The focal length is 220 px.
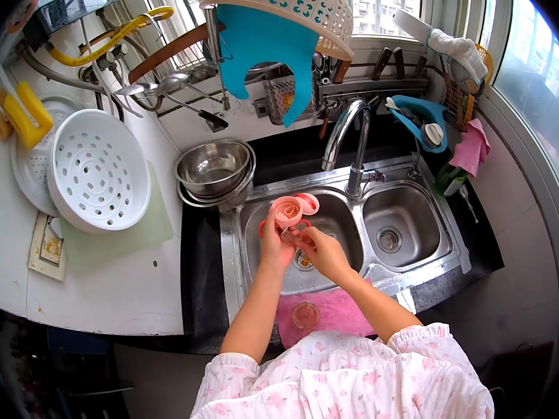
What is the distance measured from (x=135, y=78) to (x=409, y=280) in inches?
34.21

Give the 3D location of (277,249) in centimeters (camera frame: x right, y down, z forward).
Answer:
(-0.4, 7.8, 41.4)

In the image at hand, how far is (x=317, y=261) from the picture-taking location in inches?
15.92

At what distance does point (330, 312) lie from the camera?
52.0cm

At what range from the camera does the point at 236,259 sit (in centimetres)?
62.8

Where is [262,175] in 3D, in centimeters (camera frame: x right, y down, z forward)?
(-6.1, -12.2, 75.8)

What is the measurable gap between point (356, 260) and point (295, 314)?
0.31 meters

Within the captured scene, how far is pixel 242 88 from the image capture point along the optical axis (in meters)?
0.39

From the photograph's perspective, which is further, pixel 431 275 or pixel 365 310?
pixel 431 275

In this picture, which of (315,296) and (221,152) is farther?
(221,152)

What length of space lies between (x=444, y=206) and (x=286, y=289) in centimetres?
65.4

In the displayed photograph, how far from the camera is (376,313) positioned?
325 millimetres

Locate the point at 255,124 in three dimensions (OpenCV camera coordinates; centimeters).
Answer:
(-8.5, -30.0, 71.0)

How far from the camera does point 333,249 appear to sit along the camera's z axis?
1.295 feet

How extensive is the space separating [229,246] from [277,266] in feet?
0.96

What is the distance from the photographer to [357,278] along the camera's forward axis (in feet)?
1.18

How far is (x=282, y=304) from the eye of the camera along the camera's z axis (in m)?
0.55

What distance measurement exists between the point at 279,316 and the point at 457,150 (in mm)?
707

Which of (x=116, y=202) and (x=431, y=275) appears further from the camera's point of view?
(x=431, y=275)

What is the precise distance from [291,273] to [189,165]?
0.52m

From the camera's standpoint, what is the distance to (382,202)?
76.8 centimetres
